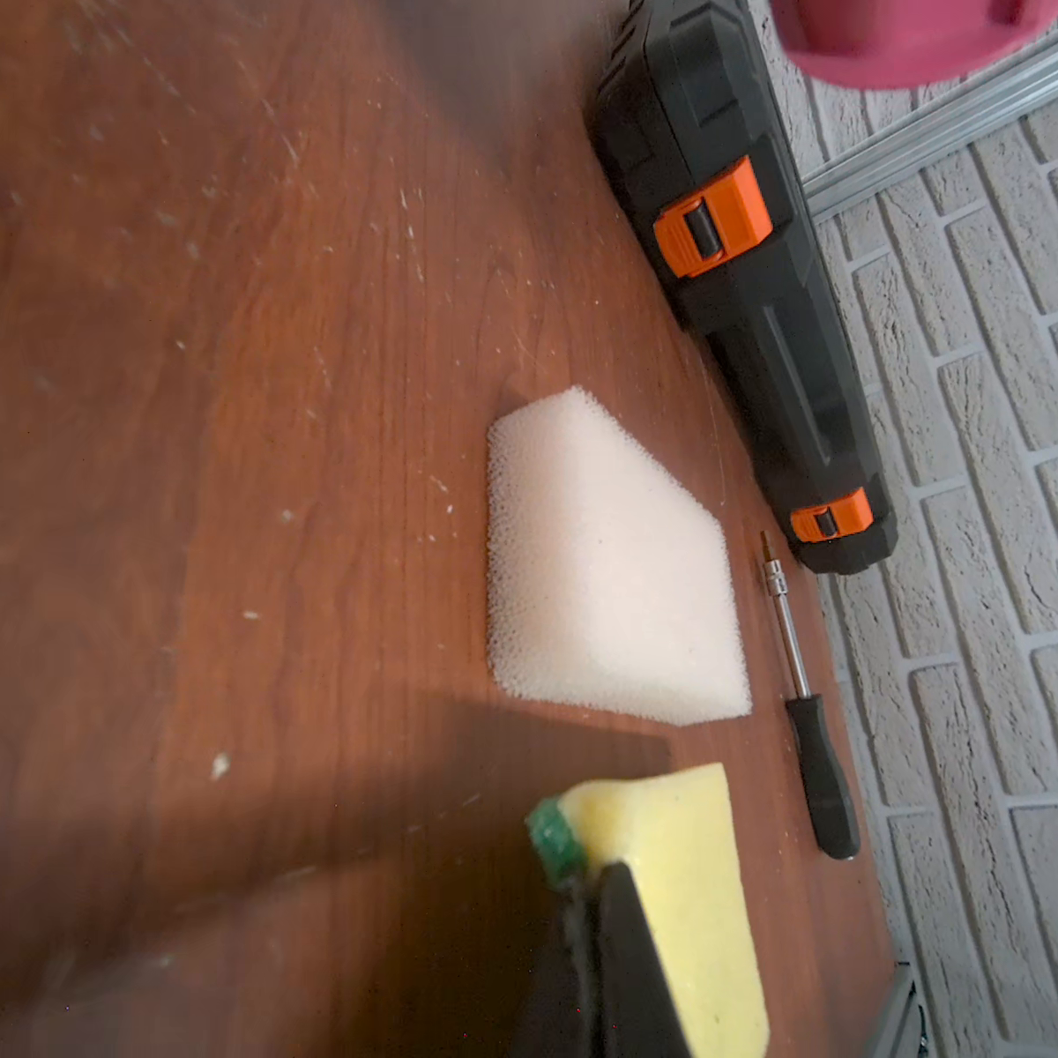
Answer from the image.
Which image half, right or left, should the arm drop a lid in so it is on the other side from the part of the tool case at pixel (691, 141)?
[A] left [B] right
A
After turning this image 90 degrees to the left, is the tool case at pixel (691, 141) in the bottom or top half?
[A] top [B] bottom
A
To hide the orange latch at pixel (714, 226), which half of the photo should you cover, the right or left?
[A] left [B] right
B
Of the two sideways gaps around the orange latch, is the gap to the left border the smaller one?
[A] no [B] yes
A
